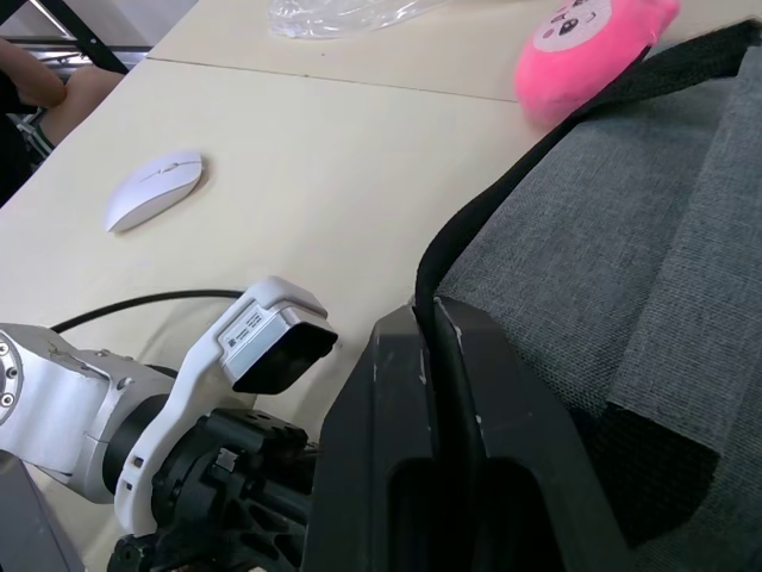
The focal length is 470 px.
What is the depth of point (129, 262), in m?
0.392
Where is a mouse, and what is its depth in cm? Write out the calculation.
Location: (168, 179)
Edges: (106, 215), (202, 160)
Span in pixels = √((202 - 106)² + (215 - 160)²) = 111 px
True span ≈ 10.3 cm
Distance = focal length × true span / span in pixels = 470 × 10.3 / 111 = 43.6 cm
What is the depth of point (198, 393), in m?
0.182
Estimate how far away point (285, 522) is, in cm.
15.3
